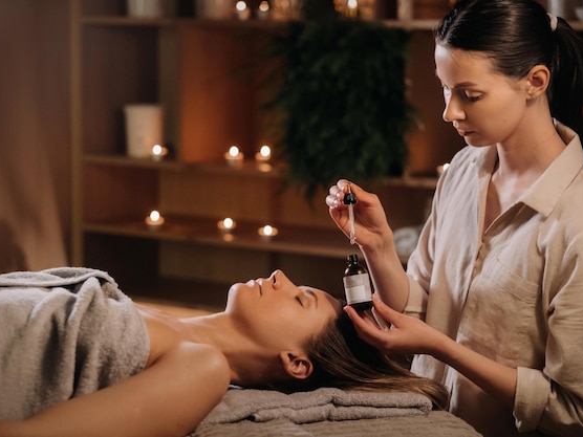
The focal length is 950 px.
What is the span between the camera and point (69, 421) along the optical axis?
1.46 m

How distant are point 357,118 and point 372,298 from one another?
1580 mm

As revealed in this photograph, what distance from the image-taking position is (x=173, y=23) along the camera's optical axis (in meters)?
3.84

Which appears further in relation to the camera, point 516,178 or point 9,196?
point 9,196

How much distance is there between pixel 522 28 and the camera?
72.9 inches

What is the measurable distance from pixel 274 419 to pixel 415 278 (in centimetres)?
68

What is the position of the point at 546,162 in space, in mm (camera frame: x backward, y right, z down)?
(-1931, 518, -113)

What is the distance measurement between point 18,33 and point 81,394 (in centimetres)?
285

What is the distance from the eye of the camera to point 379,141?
3385 mm

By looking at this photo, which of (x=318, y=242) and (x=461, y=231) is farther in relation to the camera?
(x=318, y=242)

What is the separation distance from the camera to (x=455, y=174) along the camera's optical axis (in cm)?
222

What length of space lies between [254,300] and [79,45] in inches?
92.8

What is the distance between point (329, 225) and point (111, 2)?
4.53 feet

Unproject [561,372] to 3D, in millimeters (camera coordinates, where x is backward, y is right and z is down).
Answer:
(-1824, 517, 295)

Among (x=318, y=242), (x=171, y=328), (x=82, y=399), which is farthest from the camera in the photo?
(x=318, y=242)

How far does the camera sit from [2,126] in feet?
13.3

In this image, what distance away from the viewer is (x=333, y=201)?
81.7 inches

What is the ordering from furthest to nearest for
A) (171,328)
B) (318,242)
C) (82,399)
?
(318,242) > (171,328) > (82,399)

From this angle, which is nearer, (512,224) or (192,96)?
(512,224)

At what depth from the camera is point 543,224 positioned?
1878 mm

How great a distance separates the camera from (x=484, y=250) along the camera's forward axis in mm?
2018

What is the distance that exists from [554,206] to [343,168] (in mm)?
1613

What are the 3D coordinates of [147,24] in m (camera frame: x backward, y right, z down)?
(-3.97, -0.60, -0.81)
